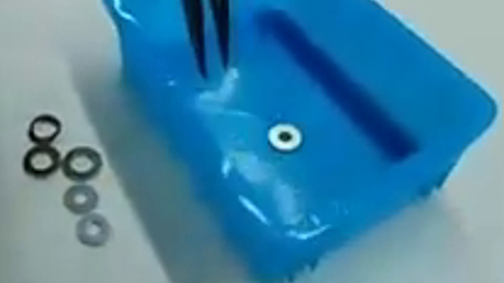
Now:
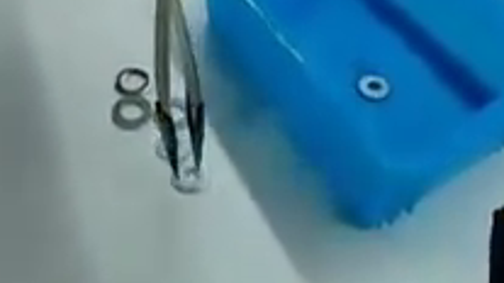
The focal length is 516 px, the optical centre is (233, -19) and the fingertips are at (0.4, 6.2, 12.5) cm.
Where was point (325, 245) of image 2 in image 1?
out of view
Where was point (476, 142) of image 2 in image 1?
[388, 196]
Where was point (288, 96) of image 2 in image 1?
[193, 148]
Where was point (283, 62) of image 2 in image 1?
[189, 112]
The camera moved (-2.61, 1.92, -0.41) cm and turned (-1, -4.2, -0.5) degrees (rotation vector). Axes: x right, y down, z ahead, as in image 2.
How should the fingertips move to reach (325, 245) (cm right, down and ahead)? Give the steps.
Same point in image 1: out of view, so can't triangulate
Estimated depth ≈ 18.0 cm
Right of the camera ≈ 3.6 cm
Down from the camera ≈ 10.3 cm
Offset = (right, down, depth) - fingertips = (3.6, 10.3, 18.0) - (0.4, 6.2, 12.5) = (3.2, 4.1, 5.5) cm
Is that point where the fingertips would close? no
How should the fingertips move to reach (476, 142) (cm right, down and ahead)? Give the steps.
Same point in image 1: (388, 196)
Lens distortion: too large to triangulate
Estimated depth ≈ 16.2 cm
Right of the camera ≈ 8.6 cm
Down from the camera ≈ 5.7 cm
Offset = (right, down, depth) - fingertips = (8.6, 5.7, 16.2) - (0.4, 6.2, 12.5) = (8.2, -0.5, 3.7) cm
Is that point where the fingertips would close? no
